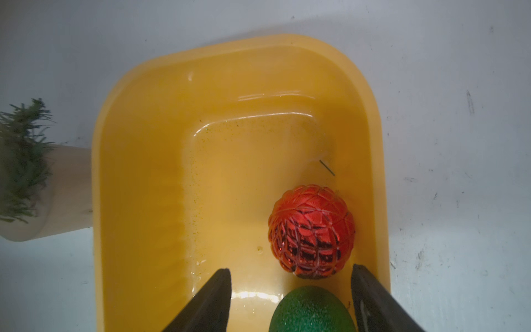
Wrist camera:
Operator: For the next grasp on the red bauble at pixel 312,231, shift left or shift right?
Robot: right
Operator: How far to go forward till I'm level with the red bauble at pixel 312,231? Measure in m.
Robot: 0.019
